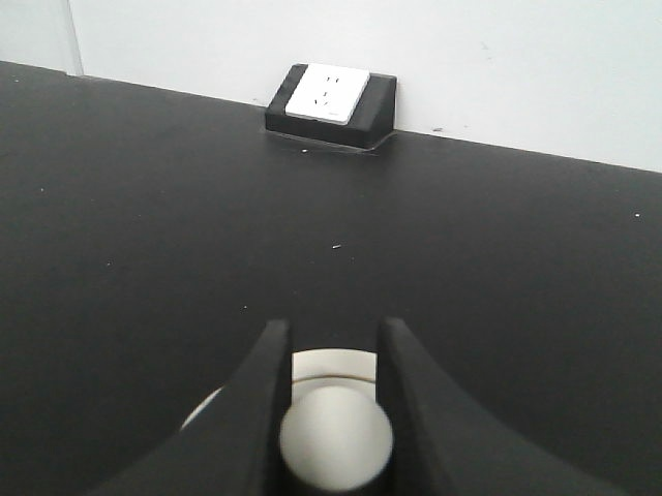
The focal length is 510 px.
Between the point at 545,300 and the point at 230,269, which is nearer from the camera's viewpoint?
the point at 545,300

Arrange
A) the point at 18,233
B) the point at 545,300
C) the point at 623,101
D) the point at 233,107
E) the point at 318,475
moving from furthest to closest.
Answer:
the point at 233,107 > the point at 623,101 > the point at 18,233 > the point at 545,300 > the point at 318,475

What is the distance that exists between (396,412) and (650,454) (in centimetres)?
22.9

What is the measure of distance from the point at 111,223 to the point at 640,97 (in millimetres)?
542

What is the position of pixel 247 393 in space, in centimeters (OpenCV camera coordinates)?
(-1.4, 2.8, 8.8)

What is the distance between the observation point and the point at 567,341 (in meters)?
0.32

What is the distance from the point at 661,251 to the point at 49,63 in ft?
3.24

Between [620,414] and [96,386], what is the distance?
28.4 cm

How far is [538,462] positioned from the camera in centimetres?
6.8

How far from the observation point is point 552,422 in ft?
0.88

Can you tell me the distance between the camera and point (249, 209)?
18.66 inches

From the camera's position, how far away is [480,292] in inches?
14.44

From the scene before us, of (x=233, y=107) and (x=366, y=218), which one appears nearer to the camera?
(x=366, y=218)

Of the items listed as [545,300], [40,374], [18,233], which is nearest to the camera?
[40,374]

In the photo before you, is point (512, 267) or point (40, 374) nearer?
point (40, 374)

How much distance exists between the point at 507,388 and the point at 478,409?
226mm

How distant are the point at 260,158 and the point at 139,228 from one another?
184mm

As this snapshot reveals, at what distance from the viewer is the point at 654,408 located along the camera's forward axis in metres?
0.28

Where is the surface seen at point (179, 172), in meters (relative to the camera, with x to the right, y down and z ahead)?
(-0.160, -0.062, 0.543)

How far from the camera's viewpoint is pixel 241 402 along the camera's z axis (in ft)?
0.28

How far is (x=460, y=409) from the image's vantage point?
0.273ft

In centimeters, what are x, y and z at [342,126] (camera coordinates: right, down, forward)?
(1.4, -12.4, 61.1)

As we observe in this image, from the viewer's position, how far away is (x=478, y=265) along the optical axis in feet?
1.31
